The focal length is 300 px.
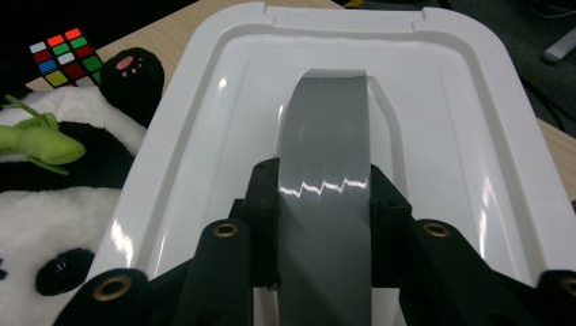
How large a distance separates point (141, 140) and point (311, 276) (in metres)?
0.202

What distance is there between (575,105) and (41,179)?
164.0 centimetres

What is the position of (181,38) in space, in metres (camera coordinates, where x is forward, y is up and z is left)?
(0.407, 0.172, 0.147)

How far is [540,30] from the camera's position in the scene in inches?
54.98

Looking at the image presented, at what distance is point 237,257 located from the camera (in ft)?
0.199

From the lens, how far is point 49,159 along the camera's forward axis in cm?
15.6

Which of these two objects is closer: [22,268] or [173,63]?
[22,268]

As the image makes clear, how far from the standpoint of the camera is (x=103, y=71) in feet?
0.713

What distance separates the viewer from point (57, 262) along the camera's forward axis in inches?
6.44

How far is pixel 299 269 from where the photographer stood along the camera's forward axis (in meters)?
0.077

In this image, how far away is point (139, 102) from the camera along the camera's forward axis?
0.751 ft

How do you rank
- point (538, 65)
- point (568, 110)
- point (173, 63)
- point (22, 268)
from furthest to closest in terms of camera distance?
1. point (538, 65)
2. point (568, 110)
3. point (173, 63)
4. point (22, 268)

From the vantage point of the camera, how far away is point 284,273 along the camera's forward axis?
0.253ft

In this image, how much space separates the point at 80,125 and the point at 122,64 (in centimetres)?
5.5

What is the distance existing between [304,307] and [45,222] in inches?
6.50

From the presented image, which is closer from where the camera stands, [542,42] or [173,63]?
[173,63]

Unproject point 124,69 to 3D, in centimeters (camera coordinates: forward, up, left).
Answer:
(21.5, 6.8, 11.9)

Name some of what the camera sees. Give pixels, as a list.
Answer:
- grey handle [326,156]
